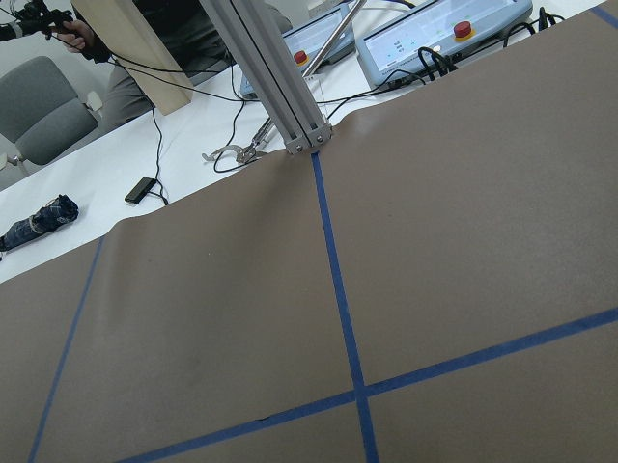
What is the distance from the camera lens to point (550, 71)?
528mm

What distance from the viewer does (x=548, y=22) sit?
65.6cm

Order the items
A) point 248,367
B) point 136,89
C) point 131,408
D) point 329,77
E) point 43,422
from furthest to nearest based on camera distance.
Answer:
point 136,89 > point 329,77 > point 43,422 > point 131,408 > point 248,367

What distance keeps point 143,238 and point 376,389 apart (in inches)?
18.19

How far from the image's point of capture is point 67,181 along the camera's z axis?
4.160 ft

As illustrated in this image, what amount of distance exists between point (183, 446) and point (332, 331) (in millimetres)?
181

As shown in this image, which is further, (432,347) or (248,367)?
(248,367)

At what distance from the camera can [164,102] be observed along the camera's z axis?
1.218 metres

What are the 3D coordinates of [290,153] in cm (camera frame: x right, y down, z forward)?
(-2.8, -11.3, 66.1)

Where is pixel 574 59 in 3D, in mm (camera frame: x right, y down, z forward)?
(313, -202, 525)

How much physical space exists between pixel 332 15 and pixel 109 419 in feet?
3.288

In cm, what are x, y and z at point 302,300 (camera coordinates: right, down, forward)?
(-0.7, 7.6, 47.7)

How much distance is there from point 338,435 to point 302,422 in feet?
0.122

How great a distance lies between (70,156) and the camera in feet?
4.525

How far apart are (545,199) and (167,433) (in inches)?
17.16

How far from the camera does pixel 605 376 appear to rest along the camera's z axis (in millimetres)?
312

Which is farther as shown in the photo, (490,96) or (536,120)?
(490,96)

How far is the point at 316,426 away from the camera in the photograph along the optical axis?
38.3 centimetres

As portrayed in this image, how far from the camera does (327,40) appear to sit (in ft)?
3.240

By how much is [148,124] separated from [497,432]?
3.939 feet

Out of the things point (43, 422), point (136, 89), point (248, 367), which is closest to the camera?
point (248, 367)

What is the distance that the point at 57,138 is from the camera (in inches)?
88.52

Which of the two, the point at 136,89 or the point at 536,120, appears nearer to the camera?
the point at 536,120
